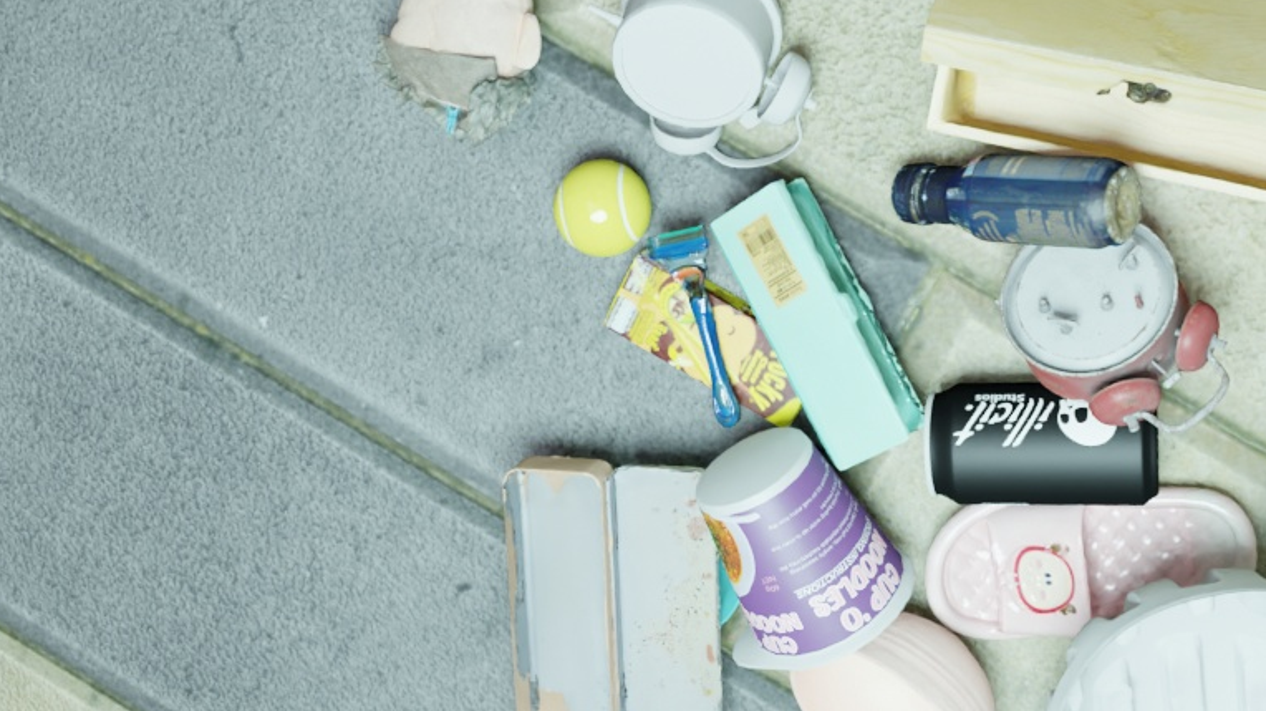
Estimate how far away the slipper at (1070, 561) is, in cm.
101.3
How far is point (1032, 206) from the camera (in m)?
0.914
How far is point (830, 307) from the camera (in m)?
0.943
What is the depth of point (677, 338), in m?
1.034
